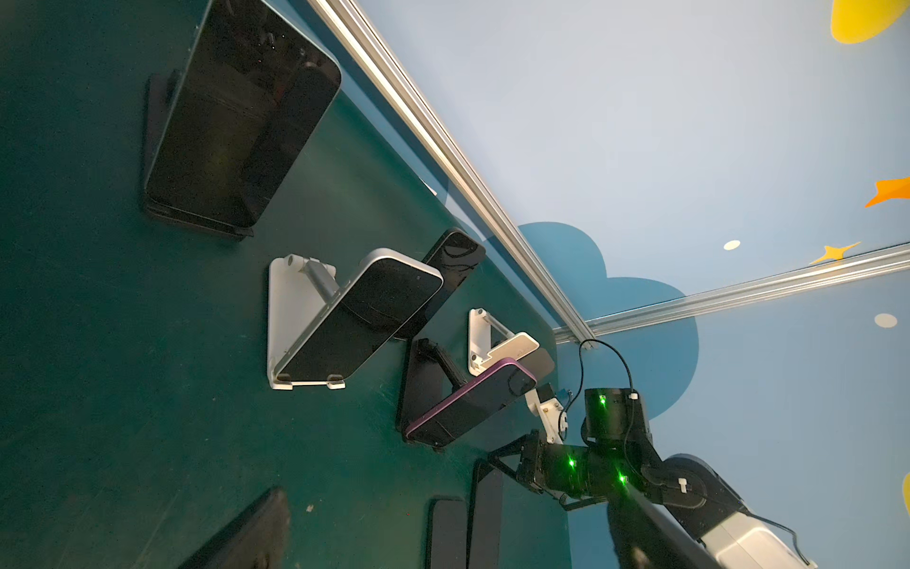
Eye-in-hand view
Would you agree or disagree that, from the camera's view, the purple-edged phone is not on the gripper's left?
agree

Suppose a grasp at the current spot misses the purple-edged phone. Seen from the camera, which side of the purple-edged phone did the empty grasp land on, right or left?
left

